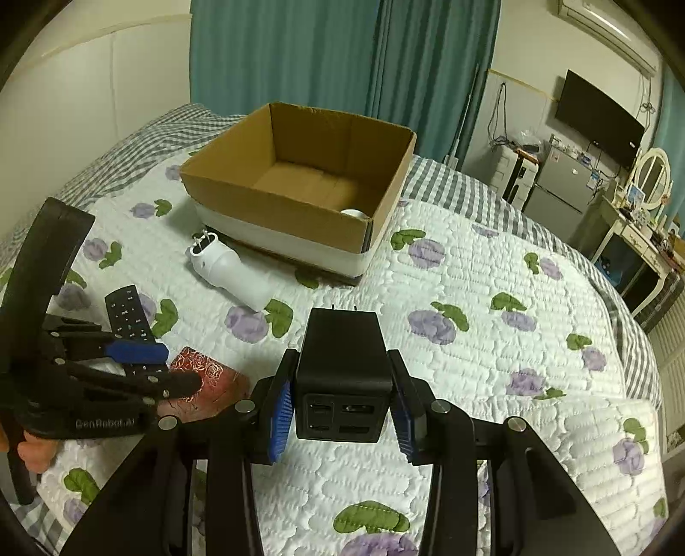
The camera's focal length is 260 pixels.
### I need the depth offset of the spot at (379, 261) relative to the spot at (545, 393), please.
Around 4.9 inches

### What depth does the camera see the spot at (322, 491) at?
Around 5.6 inches

### Which is farther away in this picture, the spot at (326, 226) or the spot at (439, 73)?
The spot at (439, 73)

### Please tell me the depth of the spot at (387, 233) as seen from the camera.
Around 12.9 inches

### How far is the spot at (226, 88) from where the picture was taken?
Around 34.7 inches

### how far is it the spot at (326, 226) to the spot at (439, 73)
Around 82.1 inches

